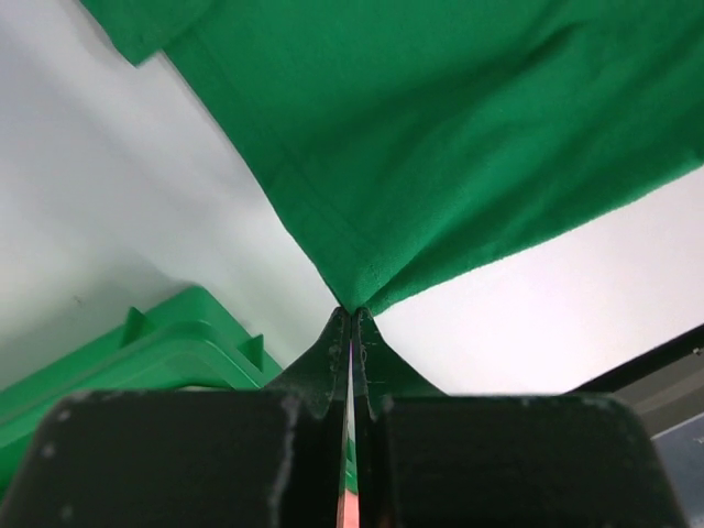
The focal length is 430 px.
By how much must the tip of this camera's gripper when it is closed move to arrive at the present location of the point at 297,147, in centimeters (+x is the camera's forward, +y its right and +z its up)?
(7.0, -2.8, 7.9)

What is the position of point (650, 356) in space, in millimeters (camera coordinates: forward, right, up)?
(395, 274, -83)

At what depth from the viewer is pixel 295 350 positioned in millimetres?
298

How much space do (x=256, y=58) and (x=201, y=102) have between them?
3.2 cm

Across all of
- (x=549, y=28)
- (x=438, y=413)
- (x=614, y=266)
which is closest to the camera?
(x=438, y=413)

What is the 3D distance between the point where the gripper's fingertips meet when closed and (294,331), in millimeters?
146

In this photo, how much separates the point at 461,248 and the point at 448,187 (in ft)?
0.136

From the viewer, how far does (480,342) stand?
1.091ft

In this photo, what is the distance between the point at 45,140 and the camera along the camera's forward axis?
0.192m

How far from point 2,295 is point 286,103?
0.185 m

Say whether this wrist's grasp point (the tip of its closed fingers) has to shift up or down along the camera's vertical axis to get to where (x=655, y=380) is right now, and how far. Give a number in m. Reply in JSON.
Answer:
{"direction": "down", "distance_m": 0.092}

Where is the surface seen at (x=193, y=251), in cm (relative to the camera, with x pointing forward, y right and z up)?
(23.9, -9.1, 0.9)

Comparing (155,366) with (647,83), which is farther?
(647,83)

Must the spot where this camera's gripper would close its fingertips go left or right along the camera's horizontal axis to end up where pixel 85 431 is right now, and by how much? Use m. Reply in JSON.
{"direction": "left", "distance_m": 0.019}

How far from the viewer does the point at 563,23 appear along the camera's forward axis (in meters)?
0.210

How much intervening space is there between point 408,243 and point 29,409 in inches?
8.05

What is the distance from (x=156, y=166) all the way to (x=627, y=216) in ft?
0.961

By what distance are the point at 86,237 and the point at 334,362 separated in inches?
7.43

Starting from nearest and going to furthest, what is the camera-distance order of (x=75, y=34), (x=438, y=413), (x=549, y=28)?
(x=438, y=413) → (x=75, y=34) → (x=549, y=28)

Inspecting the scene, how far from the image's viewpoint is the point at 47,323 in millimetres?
246

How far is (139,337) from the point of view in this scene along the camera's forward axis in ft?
0.747

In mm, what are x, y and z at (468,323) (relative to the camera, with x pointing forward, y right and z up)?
(318, 83, -42)

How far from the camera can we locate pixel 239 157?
0.706 feet

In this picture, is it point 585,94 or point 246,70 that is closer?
point 246,70

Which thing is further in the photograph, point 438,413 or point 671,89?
point 671,89

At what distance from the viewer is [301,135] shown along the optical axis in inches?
8.54

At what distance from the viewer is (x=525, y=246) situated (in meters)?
0.266
